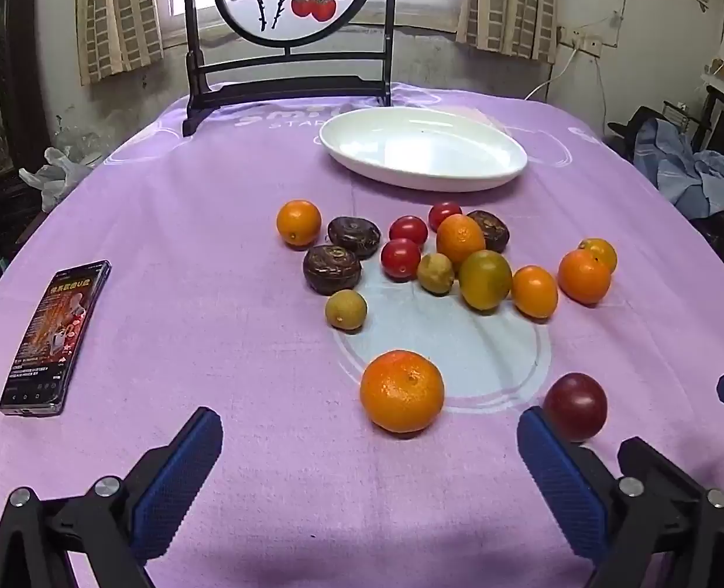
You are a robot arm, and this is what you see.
Q1. Camera-to-table located at (234, 277) range?
A1. 10.5 in

